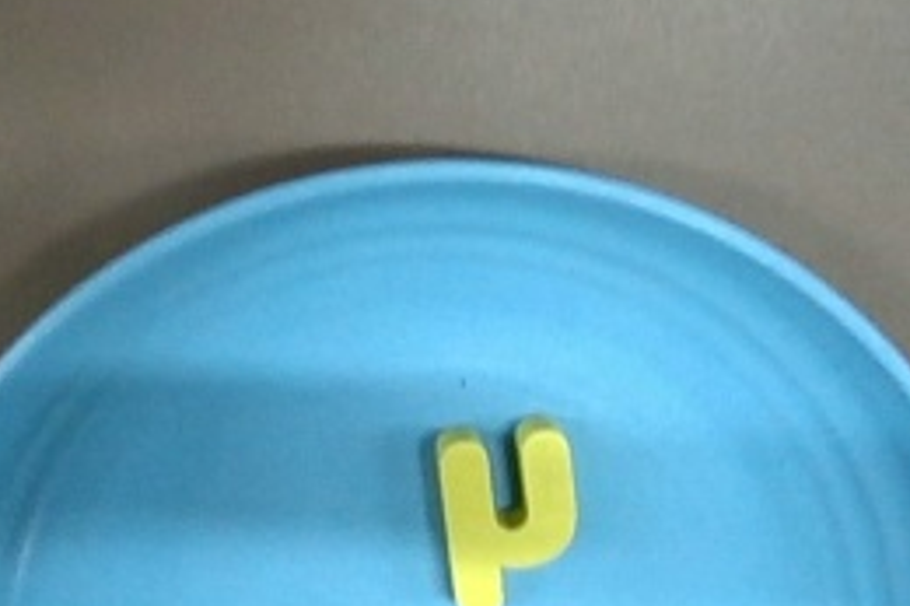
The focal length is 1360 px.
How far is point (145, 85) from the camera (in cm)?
23.5
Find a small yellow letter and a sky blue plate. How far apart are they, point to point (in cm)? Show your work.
Small yellow letter: pixel (474, 537), depth ~ 23.5 cm
Sky blue plate: pixel (194, 523), depth ~ 24.2 cm
Difference across the image ~ 4.9 cm
Depth difference = 24.2 - 23.5 = 0.7 cm
Distance = sqrt(difference across the image**2 + depth difference**2) = sqrt(4.9**2 + 0.7**2) = 4.9 cm
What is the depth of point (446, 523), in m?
0.239
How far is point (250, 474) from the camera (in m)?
0.241
